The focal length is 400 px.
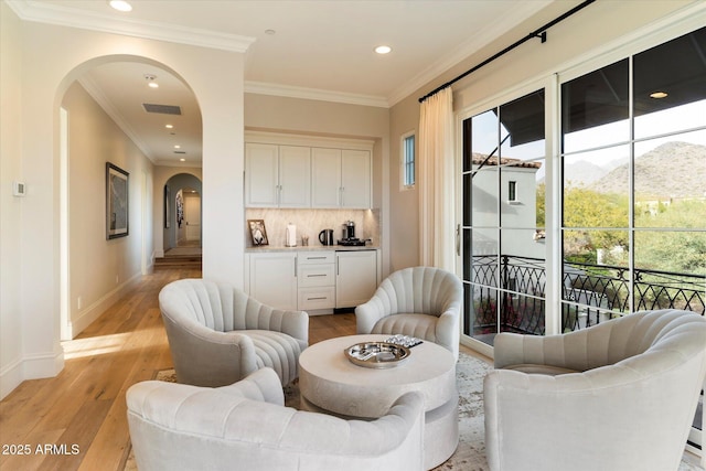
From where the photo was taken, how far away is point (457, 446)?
209cm

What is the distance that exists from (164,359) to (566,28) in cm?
416

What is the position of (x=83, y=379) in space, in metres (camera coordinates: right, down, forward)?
(-2.09, 1.12, 3.07)

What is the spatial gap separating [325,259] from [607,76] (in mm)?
3610

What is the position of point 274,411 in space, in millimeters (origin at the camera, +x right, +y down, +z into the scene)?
(-188, 420, 940)

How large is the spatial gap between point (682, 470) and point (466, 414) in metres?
1.05

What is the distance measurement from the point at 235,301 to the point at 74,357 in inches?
70.2

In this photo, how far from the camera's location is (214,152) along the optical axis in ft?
11.5

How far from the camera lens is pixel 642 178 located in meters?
2.30

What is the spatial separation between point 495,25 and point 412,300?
2.42 metres

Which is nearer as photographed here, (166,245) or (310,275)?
(310,275)

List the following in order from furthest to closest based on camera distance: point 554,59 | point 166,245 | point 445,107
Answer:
point 166,245 → point 445,107 → point 554,59

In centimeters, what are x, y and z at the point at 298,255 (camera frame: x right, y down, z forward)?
(-70, 26, 509)

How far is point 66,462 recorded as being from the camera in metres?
2.01

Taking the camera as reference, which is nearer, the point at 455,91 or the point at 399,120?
the point at 455,91

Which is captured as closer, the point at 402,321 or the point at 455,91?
the point at 402,321

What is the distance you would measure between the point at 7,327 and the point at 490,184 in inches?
157

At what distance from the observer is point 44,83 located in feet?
10.2

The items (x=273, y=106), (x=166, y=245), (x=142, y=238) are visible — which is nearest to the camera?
(x=273, y=106)

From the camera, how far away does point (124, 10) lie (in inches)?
121

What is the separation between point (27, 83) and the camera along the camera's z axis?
3.06 metres

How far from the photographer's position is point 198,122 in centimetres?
657

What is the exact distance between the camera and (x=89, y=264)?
4863 mm
